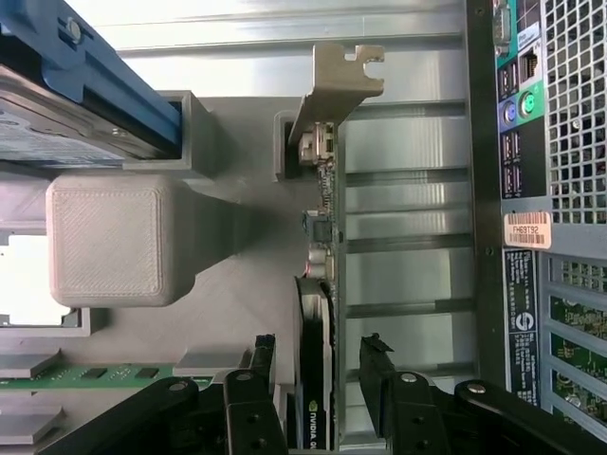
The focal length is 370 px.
(1) Next, the distance between the spot at pixel x=359, y=93 and the spot at pixel x=366, y=23. Use mm.
Solution: 150
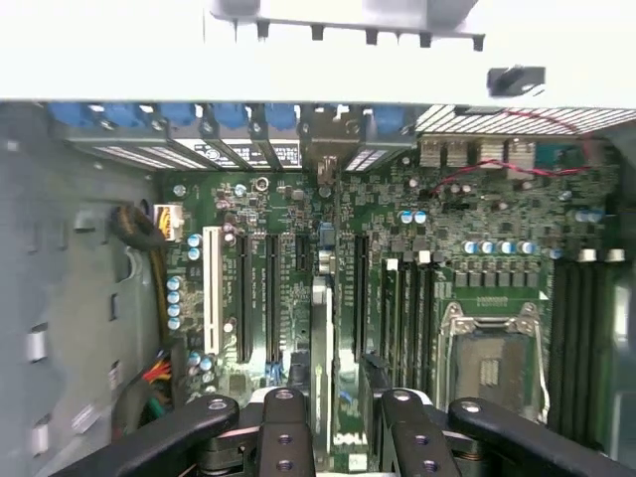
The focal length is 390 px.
(2) Next, the distance between the spot at pixel x=227, y=30 and the spot at pixel x=329, y=142. Use mm.
Solution: 182
